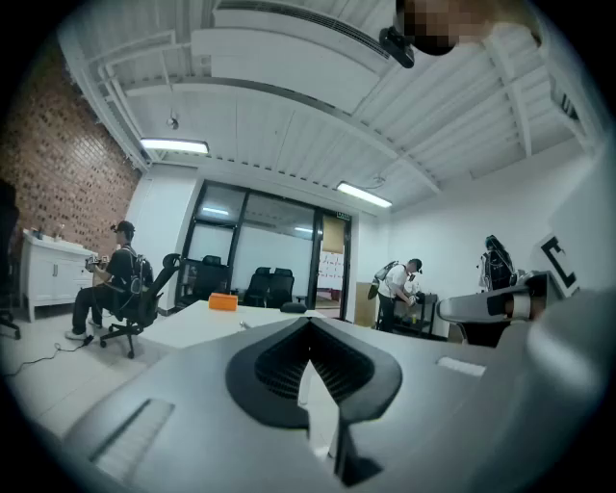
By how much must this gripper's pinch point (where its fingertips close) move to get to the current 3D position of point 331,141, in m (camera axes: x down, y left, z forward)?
(-1.610, -0.333, 1.781)

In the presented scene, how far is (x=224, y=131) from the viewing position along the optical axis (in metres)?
1.729

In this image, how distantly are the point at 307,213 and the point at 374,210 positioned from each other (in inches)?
70.51

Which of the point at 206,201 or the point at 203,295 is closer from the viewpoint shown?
the point at 203,295

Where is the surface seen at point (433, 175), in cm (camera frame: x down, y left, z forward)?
(-129.9, -234.2, 207.3)

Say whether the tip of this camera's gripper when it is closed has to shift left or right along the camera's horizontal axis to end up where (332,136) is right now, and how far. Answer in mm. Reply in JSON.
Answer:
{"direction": "right", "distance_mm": 336}

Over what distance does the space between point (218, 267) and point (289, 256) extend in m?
1.380

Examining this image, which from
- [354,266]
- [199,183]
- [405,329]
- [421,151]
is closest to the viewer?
[421,151]

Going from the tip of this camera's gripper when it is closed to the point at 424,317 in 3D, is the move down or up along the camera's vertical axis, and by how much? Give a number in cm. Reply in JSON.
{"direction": "down", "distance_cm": 130.7}

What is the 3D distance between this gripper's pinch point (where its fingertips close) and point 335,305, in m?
3.454

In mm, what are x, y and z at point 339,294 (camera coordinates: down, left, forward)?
(1172, -723, 3300)

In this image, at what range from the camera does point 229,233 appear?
2.607 metres

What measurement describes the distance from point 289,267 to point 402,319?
2.482 metres

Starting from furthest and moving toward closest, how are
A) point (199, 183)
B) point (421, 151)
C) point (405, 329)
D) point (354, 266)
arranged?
point (354, 266)
point (199, 183)
point (405, 329)
point (421, 151)

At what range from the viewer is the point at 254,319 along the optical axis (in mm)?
661

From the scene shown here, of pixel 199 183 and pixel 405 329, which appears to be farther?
pixel 199 183

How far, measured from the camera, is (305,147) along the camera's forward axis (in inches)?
82.01

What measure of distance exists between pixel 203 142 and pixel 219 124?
457 millimetres

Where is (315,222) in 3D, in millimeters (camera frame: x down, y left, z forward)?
(-516, -151, 3374)

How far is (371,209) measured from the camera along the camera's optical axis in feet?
11.596

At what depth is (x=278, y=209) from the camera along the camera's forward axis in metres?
3.116

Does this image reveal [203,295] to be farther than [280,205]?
No

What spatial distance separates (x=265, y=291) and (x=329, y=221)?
7.143 ft

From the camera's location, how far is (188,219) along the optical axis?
7.291 feet

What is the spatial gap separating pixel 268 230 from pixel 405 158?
279.2 centimetres

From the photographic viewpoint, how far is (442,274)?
2.076m

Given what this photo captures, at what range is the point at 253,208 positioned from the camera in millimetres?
2906
